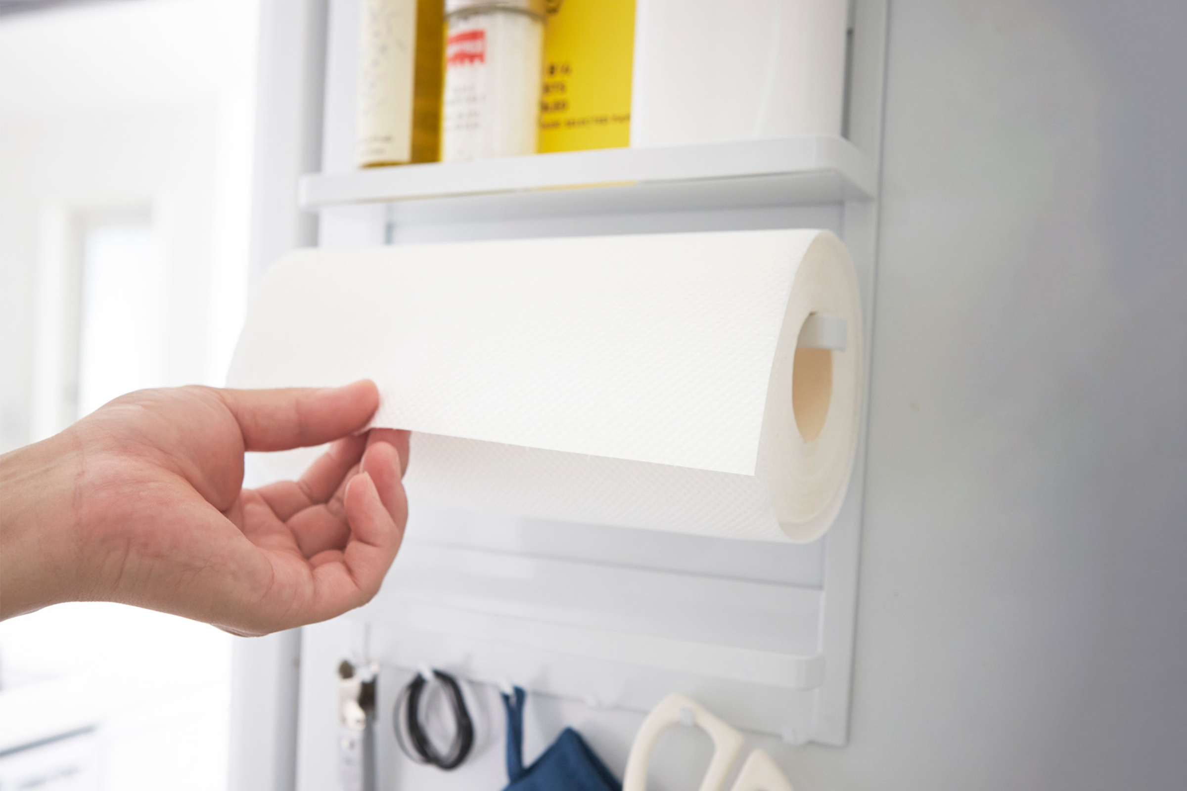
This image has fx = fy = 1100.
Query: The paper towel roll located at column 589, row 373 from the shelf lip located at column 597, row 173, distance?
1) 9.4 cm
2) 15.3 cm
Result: 1
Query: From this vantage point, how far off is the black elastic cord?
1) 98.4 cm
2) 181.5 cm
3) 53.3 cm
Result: 3
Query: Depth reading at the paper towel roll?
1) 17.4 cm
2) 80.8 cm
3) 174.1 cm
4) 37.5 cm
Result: 4
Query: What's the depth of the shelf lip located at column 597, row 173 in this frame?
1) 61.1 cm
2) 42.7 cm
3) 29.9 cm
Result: 2
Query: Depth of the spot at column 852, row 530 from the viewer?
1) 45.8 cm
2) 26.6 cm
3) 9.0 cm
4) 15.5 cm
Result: 1
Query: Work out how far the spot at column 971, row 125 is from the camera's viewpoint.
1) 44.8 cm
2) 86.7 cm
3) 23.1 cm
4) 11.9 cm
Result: 1
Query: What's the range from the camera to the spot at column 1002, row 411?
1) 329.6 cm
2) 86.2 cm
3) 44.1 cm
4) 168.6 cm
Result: 3
